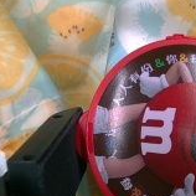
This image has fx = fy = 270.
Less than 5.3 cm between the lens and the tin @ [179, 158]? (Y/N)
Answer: N
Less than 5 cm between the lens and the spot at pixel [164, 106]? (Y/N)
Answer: N
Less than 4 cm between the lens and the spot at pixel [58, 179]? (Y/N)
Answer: N
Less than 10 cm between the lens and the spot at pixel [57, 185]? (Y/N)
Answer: Y
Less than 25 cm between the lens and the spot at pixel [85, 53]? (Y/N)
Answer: Y
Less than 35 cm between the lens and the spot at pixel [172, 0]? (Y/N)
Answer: Y
